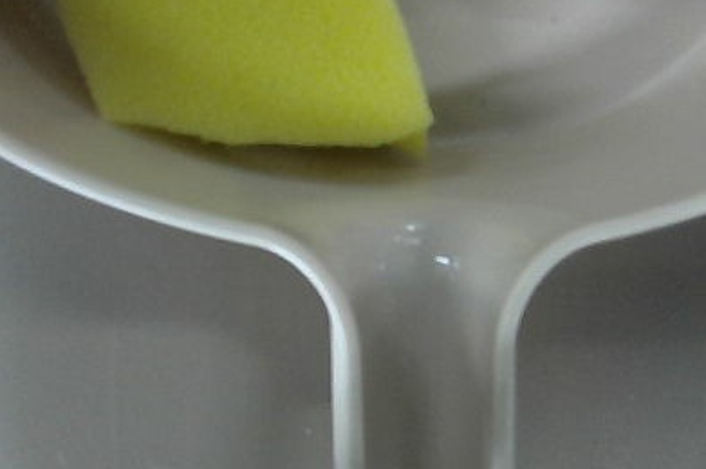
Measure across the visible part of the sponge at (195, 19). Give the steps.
True size ~ 7.5 cm
Opposite edges: (58, 19), (401, 19)
Size in pixels = 401 - 58 = 343 px
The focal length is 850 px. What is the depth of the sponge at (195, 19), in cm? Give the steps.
Depth = focal length * true size / size in pixels = 850 * 7.5 / 343 = 18.6 cm
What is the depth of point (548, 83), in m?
0.203
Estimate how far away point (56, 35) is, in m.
0.190
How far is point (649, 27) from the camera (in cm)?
20.0
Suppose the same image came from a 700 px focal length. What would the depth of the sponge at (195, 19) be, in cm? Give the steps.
Depth = focal length * true size / size in pixels = 700 * 7.5 / 343 = 15.3 cm
